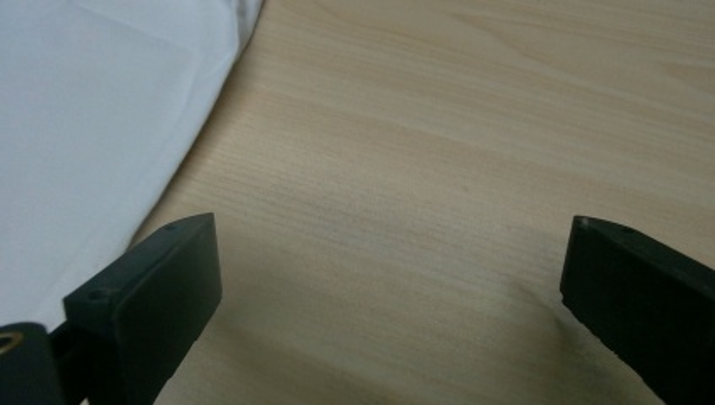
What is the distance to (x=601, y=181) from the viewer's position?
123 mm

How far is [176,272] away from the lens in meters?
0.068

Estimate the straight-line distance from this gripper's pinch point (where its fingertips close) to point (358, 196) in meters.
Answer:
0.014

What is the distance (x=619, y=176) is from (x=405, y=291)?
0.085 m

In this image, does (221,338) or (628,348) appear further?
(221,338)

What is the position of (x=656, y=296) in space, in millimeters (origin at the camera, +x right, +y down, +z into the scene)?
(53, 17, 64)

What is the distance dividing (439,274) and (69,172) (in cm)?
12.6

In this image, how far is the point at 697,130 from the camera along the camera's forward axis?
13.3cm

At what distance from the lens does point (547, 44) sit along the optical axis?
0.155 m

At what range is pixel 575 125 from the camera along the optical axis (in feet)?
0.439

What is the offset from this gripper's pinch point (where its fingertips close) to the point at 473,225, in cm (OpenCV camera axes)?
(2.8, 0.1, 0.2)

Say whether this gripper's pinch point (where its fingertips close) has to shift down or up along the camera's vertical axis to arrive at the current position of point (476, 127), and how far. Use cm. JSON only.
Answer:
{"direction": "up", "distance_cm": 3.4}

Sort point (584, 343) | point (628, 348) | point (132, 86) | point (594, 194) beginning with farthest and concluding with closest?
point (132, 86) → point (594, 194) → point (584, 343) → point (628, 348)

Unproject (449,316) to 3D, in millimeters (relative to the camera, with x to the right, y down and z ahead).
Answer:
(26, 32, 102)

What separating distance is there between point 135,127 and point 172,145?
0.018 meters

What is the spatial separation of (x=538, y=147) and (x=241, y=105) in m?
0.109

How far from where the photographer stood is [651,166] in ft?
0.413

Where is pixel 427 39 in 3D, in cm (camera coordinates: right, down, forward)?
(3.0, -6.9, 15.6)

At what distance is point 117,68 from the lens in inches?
5.71

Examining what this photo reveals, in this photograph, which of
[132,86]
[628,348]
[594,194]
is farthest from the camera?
[132,86]

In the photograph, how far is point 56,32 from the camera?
15.3 cm

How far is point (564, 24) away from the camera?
16.1 centimetres

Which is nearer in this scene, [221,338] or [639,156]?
[221,338]

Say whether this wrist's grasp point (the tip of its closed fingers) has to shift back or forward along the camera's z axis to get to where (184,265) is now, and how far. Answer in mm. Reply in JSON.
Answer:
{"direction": "back", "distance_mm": 42}

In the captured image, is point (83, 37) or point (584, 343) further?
point (83, 37)

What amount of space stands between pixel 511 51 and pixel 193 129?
13.1 cm
